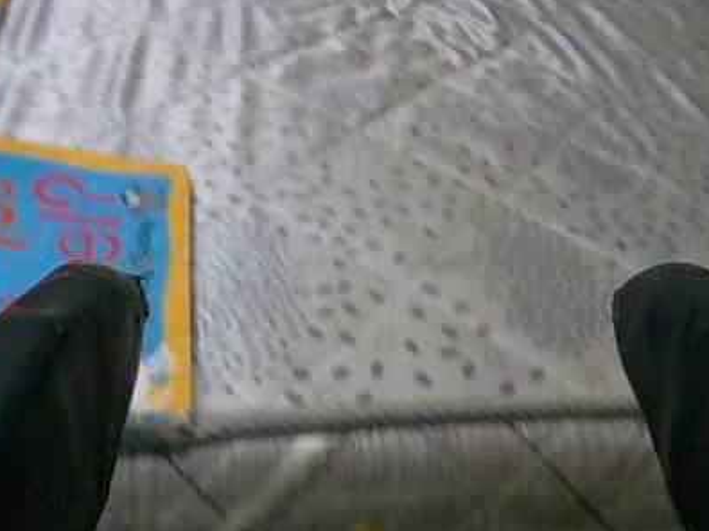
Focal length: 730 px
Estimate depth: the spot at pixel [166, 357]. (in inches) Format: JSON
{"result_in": 11.5}
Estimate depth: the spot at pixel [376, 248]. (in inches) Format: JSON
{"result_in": 14.9}
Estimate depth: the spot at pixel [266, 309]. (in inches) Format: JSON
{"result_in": 13.1}
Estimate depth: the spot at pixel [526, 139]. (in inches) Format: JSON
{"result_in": 19.1}
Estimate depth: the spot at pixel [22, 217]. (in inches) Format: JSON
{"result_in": 12.9}
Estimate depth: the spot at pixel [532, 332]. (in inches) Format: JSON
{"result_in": 13.8}
